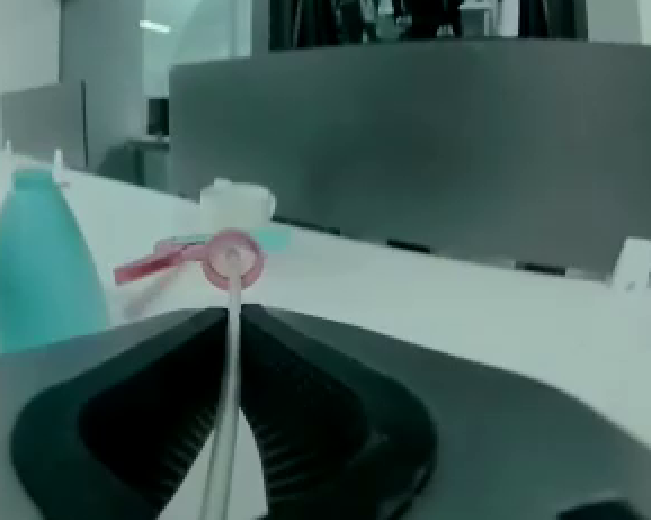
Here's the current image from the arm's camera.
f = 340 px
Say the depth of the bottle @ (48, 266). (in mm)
145 millimetres
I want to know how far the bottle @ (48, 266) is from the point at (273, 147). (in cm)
35.5 centimetres
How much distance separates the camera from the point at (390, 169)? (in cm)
40.3 centimetres
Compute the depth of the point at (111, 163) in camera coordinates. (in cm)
170.4 centimetres
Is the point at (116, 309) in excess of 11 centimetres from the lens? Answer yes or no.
yes
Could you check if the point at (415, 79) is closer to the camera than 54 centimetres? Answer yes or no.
yes
